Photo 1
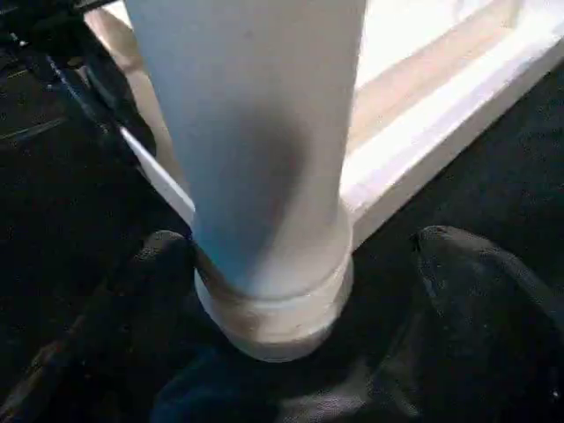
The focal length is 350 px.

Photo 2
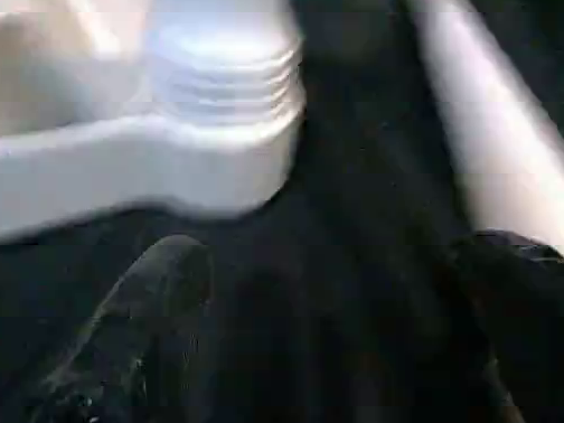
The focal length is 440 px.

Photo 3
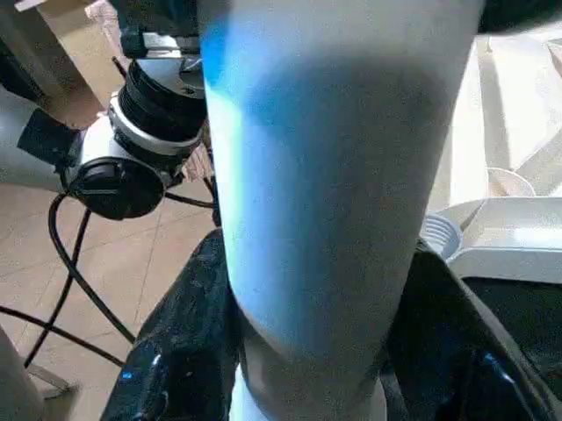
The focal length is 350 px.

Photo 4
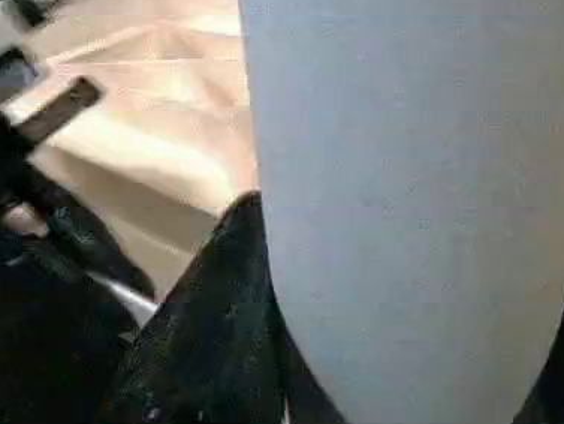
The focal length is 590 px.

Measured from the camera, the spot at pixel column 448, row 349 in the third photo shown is 6.5 cm away.
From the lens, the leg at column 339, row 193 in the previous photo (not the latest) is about 5.3 cm away.
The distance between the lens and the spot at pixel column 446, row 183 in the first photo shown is 21.7 cm.
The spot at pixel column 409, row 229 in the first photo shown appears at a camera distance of 20.0 cm.
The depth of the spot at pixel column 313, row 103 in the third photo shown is 4.6 cm.
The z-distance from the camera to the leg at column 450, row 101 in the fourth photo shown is 4.6 cm.
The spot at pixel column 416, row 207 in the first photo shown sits 20.6 cm from the camera.
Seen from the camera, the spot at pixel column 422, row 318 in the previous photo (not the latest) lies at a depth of 7.2 cm.
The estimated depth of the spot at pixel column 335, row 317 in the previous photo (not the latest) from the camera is 6.7 cm.
